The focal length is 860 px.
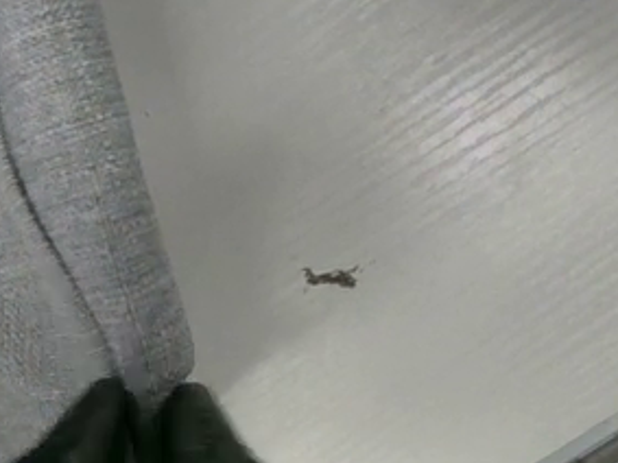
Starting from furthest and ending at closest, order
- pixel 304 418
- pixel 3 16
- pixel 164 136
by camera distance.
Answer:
pixel 304 418 > pixel 164 136 > pixel 3 16

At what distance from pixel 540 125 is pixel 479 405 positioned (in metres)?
0.068

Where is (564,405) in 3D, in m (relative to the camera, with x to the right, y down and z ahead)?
(0.062, 0.043, 0.217)

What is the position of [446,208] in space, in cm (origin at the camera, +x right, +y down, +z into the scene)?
(3.1, -0.5, 20.3)

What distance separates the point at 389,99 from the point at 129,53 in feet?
0.189

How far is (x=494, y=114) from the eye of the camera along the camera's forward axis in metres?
0.200

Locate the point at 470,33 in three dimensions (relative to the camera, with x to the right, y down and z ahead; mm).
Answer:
(34, -42, 195)

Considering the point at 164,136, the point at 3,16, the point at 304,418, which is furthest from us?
the point at 304,418

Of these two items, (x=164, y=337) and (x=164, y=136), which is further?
(x=164, y=136)

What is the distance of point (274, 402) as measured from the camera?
0.206m

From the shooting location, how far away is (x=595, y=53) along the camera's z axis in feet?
0.656

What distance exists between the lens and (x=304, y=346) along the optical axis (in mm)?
204

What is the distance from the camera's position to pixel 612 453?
222 mm

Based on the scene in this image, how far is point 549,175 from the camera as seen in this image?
0.670 ft

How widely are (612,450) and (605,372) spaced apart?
2.1 centimetres

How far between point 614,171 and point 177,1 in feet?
0.345

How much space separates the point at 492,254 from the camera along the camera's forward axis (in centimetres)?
20.6

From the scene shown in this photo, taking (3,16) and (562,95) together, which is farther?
(562,95)

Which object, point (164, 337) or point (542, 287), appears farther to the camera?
point (542, 287)

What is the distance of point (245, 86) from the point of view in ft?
0.621

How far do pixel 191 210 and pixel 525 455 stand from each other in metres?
0.104

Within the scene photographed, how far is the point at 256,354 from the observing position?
0.666 feet

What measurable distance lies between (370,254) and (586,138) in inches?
2.13
